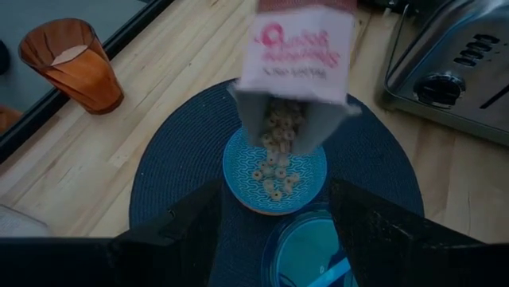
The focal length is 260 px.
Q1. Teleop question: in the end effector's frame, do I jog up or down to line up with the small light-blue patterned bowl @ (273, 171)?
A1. Down.

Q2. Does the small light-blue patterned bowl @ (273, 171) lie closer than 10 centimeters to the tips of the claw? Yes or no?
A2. No.

